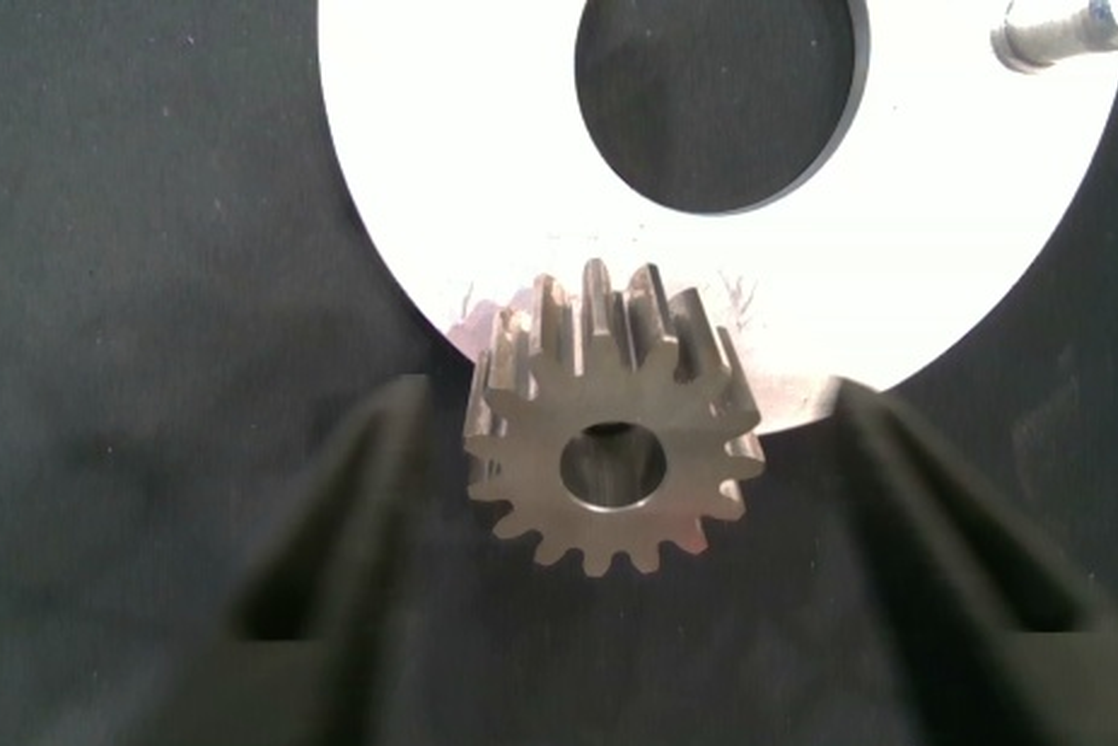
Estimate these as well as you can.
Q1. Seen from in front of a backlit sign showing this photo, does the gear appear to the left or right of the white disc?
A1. left

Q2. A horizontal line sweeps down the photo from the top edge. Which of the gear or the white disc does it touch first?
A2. the white disc

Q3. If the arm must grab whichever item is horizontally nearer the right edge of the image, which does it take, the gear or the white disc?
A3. the white disc

